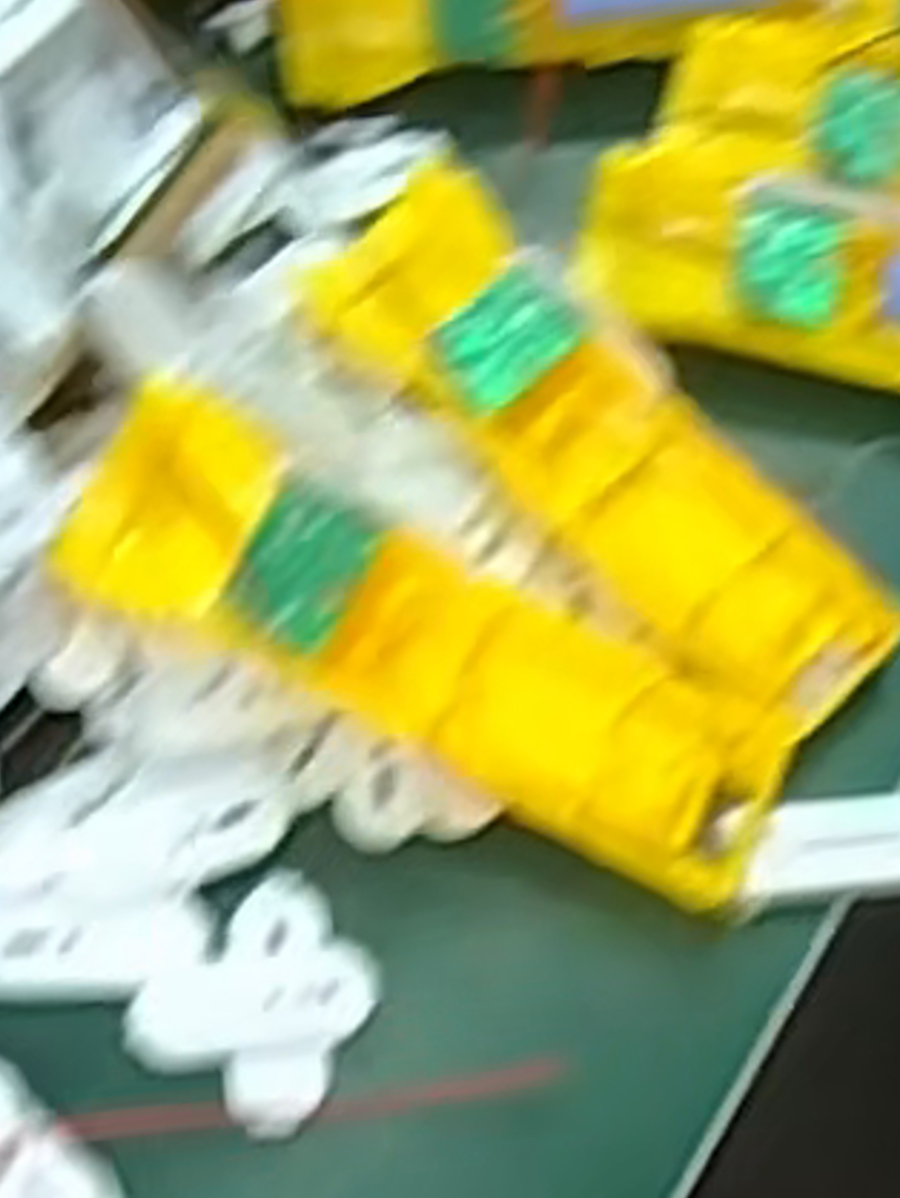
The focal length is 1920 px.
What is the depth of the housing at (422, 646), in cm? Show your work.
Opposite edges: (89, 468), (764, 810)
Actual span ≈ 16.5 cm
Apparent span = √((764 - 89)² + (810 - 468)²) = 757 px
Depth = focal length · actual span / apparent span = 1920 · 16.5 / 757 = 41.8 cm
